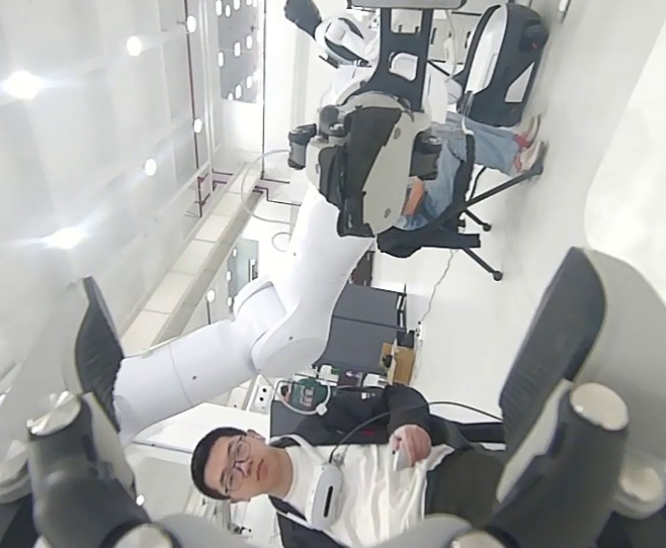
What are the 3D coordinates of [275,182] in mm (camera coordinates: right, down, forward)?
(-817, -1310, 6267)

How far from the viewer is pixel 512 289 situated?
250.6 centimetres

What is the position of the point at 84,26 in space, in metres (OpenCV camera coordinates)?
(-2.495, -2.489, 4.252)

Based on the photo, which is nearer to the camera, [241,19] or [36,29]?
[36,29]

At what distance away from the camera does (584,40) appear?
6.674 ft

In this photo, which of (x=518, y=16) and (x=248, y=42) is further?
(x=248, y=42)

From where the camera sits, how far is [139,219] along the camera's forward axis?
5350mm

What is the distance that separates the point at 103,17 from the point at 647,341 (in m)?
5.679

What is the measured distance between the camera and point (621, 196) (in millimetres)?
417

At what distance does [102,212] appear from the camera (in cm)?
482.0

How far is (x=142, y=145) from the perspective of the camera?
5204 mm

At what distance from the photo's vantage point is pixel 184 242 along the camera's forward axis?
20.207 feet

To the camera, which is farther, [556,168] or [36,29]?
[36,29]

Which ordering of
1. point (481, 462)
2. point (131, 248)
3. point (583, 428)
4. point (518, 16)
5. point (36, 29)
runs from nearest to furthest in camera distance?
point (583, 428)
point (481, 462)
point (518, 16)
point (36, 29)
point (131, 248)

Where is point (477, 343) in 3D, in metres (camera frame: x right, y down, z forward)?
(0.916, 0.431, 2.957)

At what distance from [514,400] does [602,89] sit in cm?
217.7

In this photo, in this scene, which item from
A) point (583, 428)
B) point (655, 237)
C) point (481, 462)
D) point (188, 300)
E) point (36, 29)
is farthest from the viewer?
point (188, 300)

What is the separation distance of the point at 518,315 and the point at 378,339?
147.1 centimetres

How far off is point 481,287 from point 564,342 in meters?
3.093

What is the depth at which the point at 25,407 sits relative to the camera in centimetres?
8.3

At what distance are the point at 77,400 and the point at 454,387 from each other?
3399mm

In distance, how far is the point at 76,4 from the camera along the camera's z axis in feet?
13.575

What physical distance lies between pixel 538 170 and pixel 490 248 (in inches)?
29.04
